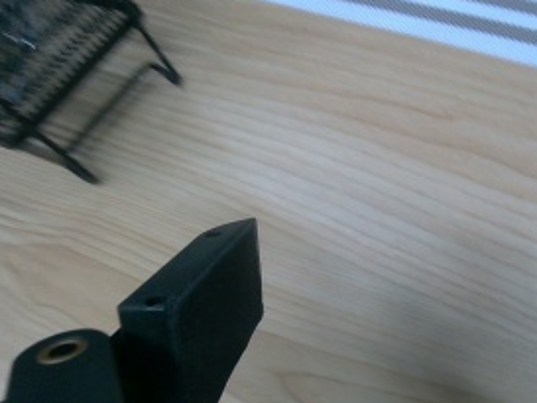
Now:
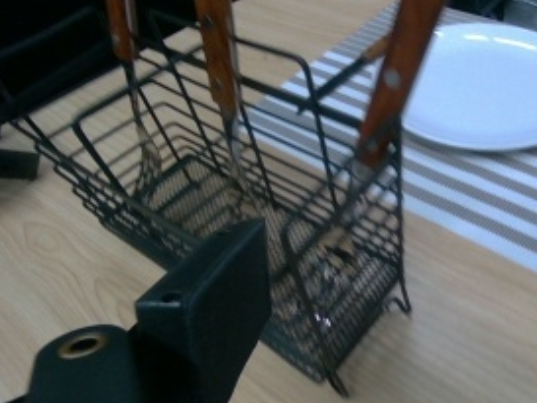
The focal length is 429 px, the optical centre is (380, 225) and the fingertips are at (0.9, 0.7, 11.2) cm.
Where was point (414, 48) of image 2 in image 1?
out of view
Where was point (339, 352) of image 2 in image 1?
[71, 128]
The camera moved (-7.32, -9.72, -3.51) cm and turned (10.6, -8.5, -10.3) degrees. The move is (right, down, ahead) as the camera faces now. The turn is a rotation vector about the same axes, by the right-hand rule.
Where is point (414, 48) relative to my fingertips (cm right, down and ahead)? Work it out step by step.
In image 1: out of view, so can't triangulate
Depth ≈ 14.7 cm
Right of the camera = (x - centre x) × depth / focal length = (414 - 380) × 14.7 / 429 = 1.2 cm
Down from the camera = (y - centre y) × depth / focal length = (48 - 225) × 14.7 / 429 = -6.1 cm
From the fingertips = (right, down, depth) - fingertips = (1.2, -6.1, 14.7) - (0.9, 0.7, 11.2) = (0.3, -6.8, 3.5) cm
Between the fingers? no
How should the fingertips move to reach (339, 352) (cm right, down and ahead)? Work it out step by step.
In image 1: (71, 128)
Lens distortion: small
Without the rotation = (71, 128) rotated by (-10.6, 8.5, 10.3) degrees = (179, 171)
Parallax in y = 171 - 352 = -181 px
Pixels from centre = 171 - 225 = -54 px
Depth = (focal length × move down - pixels from centre × move ahead) / parallax = (429 × (-9.72) - (-54) × (-3.51)) / (-181) = (-4169.88 - 189.54) / (-181) = -4359.42 / (-181) = 24.1 cm
Right of the camera = (x - centre x) × depth / focal length = (339 - 380) × 24.1 / 429 = -2.3 cm
Down from the camera = (y - centre y) × depth / focal length = (352 - 225) × 24.1 / 429 = 7.1 cm
From the fingertips = (right, down, depth) - fingertips = (-2.3, 7.1, 24.1) - (0.9, 0.7, 11.2) = (-3.2, 6.4, 12.9) cm
Between the fingers? no
